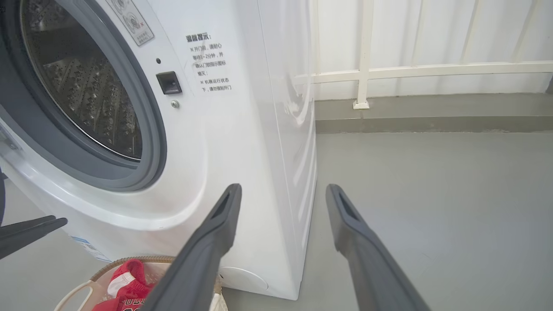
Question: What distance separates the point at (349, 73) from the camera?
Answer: 842 mm

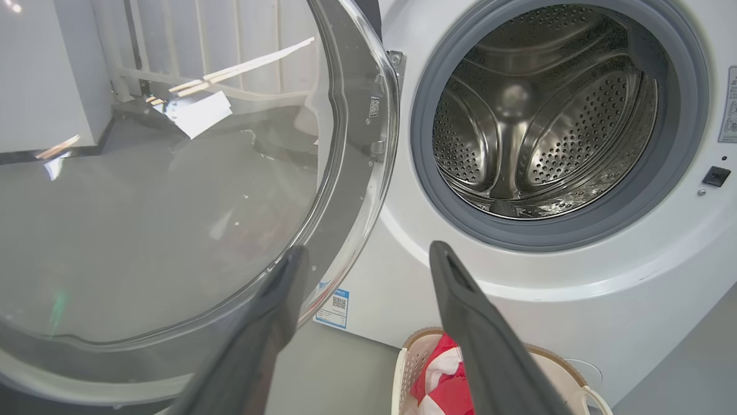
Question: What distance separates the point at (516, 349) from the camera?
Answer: 64 mm

